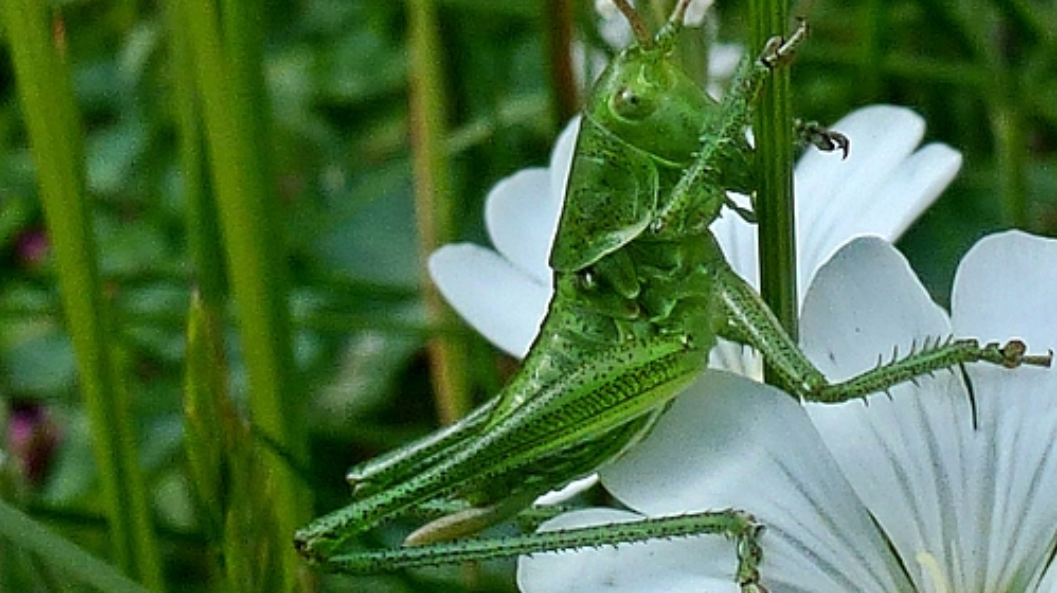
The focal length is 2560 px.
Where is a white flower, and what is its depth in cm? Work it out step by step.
Position in the image: (820, 221)
Endpoints: (435, 280), (956, 162)
Span in pixels = sqrt((956 - 435)**2 + (280 - 162)**2) = 534 px
Physical span ~ 1.8 cm
Distance = focal length * physical span / span in pixels = 2560 * 1.8 / 534 = 8.6 cm
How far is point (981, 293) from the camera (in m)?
0.074
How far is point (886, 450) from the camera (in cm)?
7.5
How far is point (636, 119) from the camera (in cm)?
8.3
